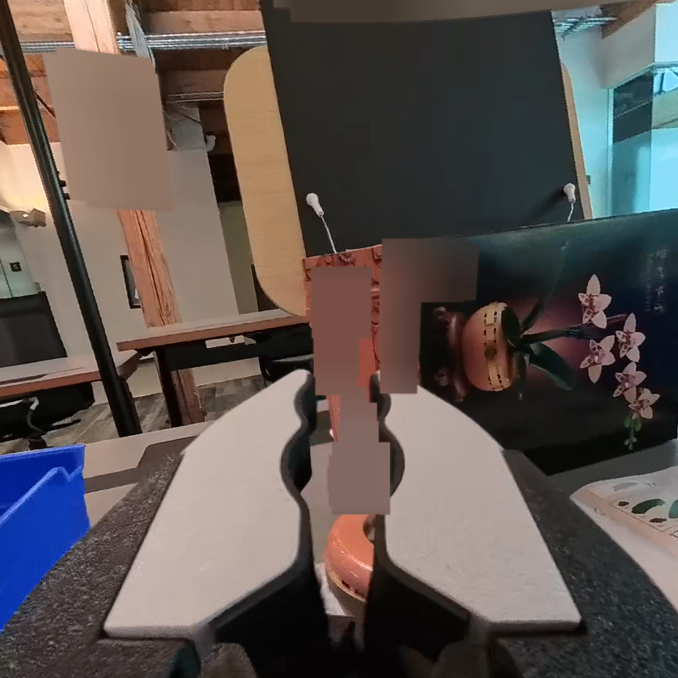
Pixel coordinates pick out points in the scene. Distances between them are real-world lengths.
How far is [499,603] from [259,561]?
0.036 m

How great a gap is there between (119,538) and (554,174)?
51.2 centimetres

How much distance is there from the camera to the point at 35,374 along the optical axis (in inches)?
67.33

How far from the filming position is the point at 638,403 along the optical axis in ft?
1.212

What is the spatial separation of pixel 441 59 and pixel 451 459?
479 millimetres

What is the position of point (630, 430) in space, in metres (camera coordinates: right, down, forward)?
(0.241, 0.078, 0.371)

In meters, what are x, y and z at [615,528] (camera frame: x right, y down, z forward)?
(0.172, 0.119, 0.269)

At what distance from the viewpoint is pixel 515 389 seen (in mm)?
334

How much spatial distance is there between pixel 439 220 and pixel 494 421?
203 mm

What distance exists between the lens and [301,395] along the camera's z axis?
0.370ft

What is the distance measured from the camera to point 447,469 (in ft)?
0.283

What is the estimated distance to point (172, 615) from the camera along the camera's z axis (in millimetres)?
60

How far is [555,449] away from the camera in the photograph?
35.1 centimetres

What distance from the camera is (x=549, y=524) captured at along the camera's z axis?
0.073m

